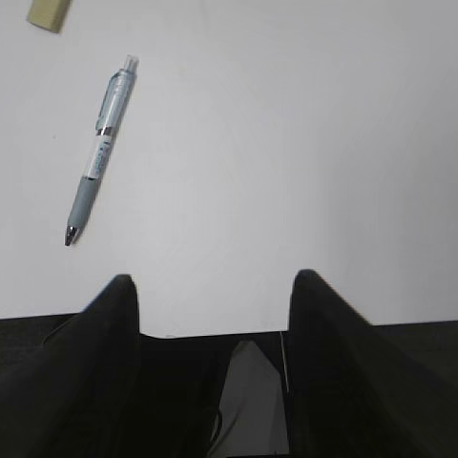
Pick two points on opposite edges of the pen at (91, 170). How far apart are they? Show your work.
Physical size ≈ 14.8 cm
Endpoints: (67, 245), (130, 55)
Size in the image = √((130 − 67)² + (245 − 55)²) = 200 px
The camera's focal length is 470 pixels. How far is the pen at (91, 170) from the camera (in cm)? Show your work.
Depth = focal length × physical size ÷ size in the image = 470 × 14.8 ÷ 200 = 34.8 cm
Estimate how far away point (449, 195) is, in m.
0.32
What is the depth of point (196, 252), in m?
0.34
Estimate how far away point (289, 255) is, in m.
0.33
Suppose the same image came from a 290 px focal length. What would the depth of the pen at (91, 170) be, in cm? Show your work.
Depth = focal length × physical size ÷ size in the image = 290 × 14.8 ÷ 200 = 21.5 cm
